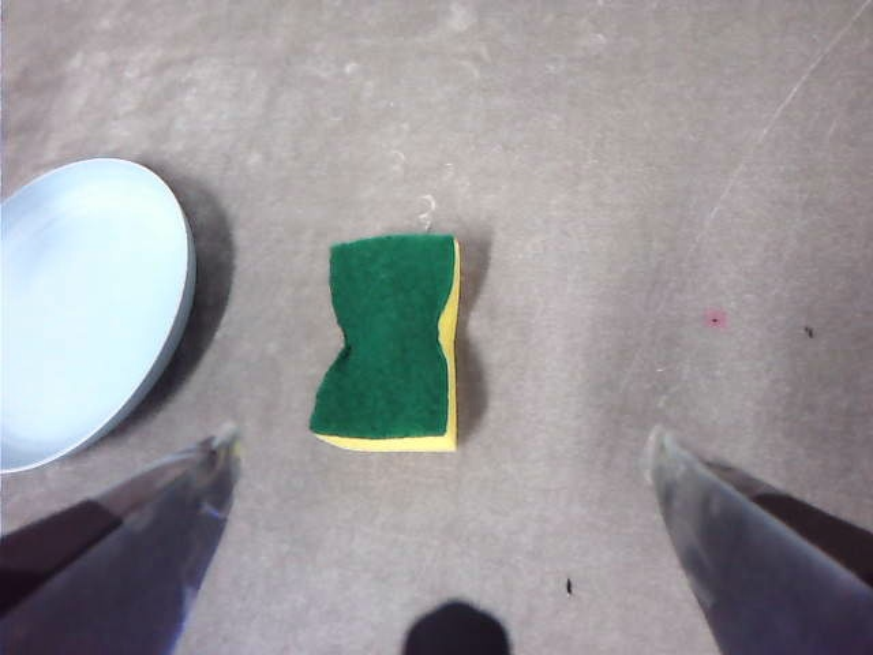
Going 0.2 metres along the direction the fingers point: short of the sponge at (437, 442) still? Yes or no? No
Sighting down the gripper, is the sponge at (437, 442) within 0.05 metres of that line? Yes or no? No
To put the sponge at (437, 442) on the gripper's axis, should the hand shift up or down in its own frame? Down
